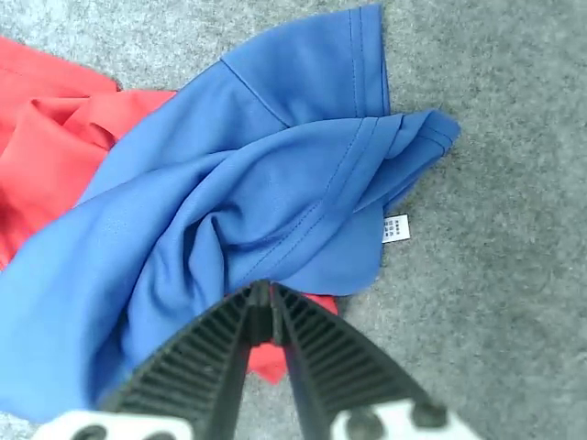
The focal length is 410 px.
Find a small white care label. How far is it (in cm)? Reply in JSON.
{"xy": [396, 227], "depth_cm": 23.5}
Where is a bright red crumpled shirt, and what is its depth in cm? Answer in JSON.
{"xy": [47, 146], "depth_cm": 22.2}
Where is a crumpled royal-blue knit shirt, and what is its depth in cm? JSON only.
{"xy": [228, 182], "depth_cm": 19.7}
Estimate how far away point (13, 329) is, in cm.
20.2
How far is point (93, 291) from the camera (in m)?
0.182
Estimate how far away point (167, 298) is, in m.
0.197
